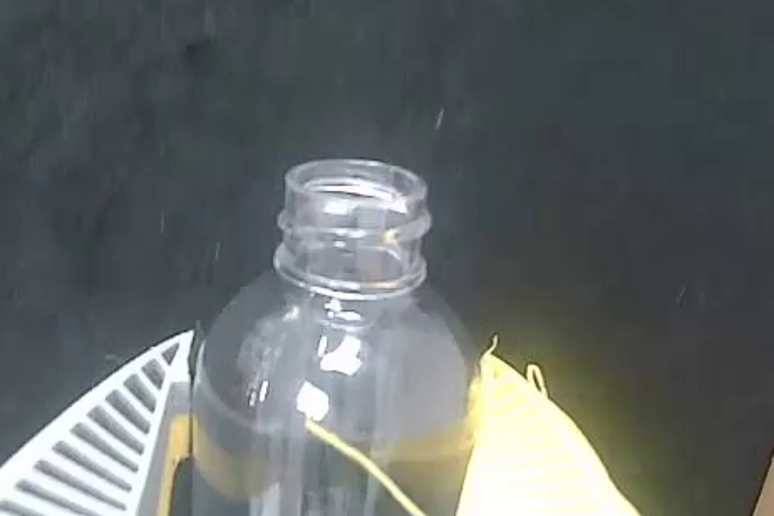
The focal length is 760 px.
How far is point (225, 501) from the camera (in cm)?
11.1
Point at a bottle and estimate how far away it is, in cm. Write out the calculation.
Location: (340, 342)
Edge pixels: (193, 410), (466, 410)
Apparent size = 466 - 193 = 273 px
Actual size ≈ 4.0 cm
Distance = focal length * actual size / apparent size = 760 * 4.0 / 273 = 11.1 cm
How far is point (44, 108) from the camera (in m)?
0.207
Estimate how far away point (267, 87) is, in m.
0.219
